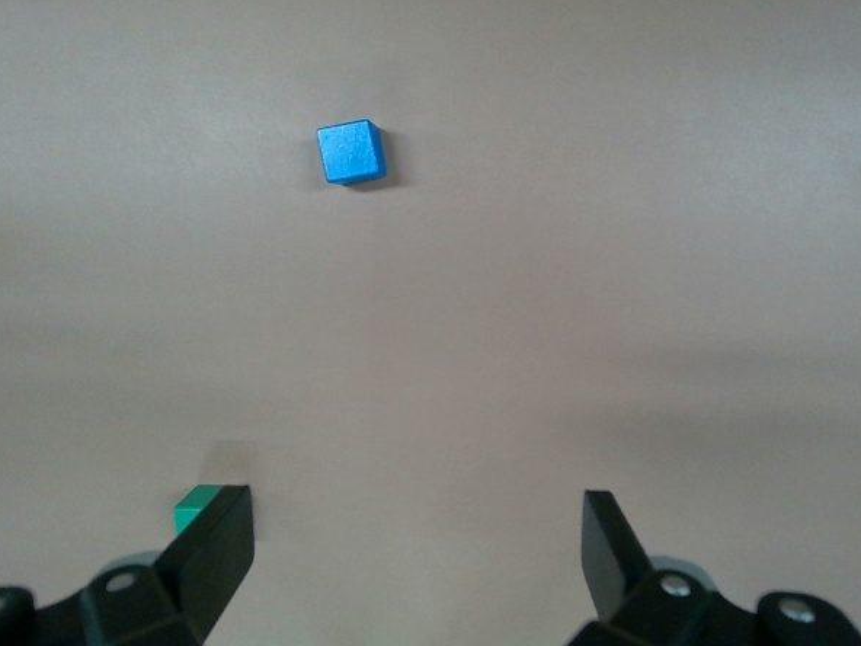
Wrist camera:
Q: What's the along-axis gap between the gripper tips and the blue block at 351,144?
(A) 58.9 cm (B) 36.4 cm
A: B
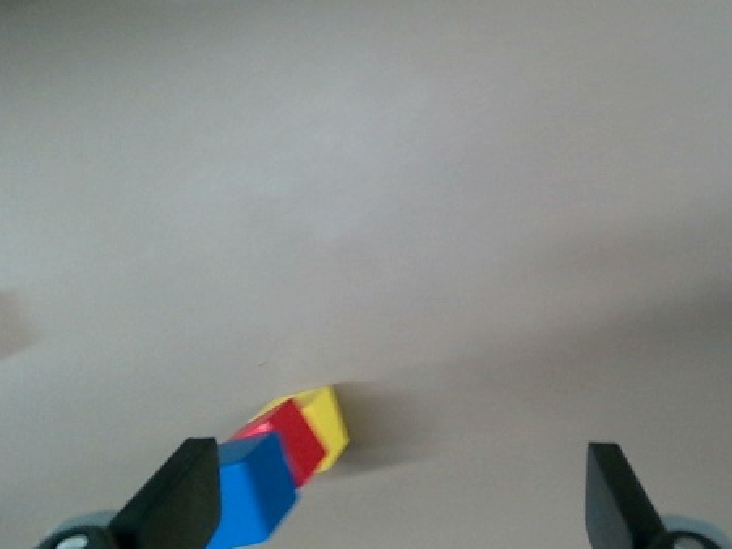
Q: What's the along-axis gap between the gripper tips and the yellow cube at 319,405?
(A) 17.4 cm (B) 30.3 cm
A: B
